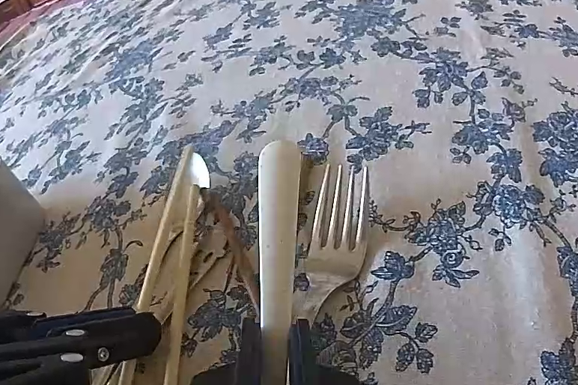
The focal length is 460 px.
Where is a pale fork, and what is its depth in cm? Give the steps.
Position in the image: (337, 252)
Edges: (310, 238), (366, 251)
Size in the image = sqrt((366 - 310)**2 + (251 - 238)**2) = 57 px
Physical size ~ 2.7 cm
Distance from the camera = focal length * physical size / size in the image = 460 * 2.7 / 57 = 21.8 cm
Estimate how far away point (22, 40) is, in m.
0.668
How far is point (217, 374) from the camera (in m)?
0.097
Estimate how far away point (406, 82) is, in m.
0.277
